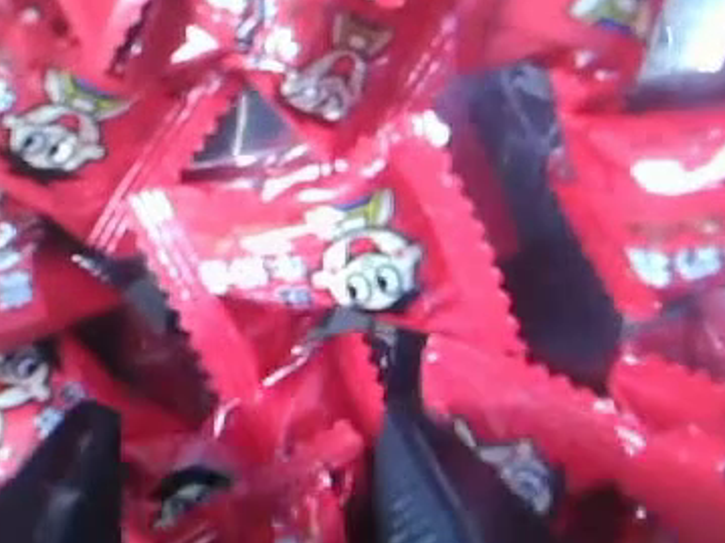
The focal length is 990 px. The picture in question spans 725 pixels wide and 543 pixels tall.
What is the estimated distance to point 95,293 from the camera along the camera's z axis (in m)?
0.125

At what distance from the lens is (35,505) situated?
3.50 inches

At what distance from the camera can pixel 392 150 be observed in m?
0.106

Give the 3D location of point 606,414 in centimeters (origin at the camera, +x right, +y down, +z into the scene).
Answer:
(2.8, 1.6, 12.0)

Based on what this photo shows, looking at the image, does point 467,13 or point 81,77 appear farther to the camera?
point 81,77

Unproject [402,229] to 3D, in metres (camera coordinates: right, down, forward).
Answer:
(0.004, -0.005, 0.108)

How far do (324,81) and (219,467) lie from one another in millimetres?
50

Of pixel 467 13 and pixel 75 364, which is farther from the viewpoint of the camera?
pixel 75 364

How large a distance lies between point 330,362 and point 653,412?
38 mm

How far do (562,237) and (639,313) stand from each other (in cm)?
1.3

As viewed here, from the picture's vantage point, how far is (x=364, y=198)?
0.350 ft

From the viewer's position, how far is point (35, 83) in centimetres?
10.7

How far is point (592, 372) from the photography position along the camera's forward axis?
12.6 centimetres

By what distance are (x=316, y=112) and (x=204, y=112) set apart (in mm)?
15

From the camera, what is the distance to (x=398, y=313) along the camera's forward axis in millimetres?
113

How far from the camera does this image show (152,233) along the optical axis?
11.7 cm

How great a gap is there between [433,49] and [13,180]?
2.05 inches

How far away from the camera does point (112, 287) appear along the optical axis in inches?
5.05

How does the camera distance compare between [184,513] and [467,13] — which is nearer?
[467,13]

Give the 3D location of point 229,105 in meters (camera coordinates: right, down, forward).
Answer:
(-0.016, -0.020, 0.116)
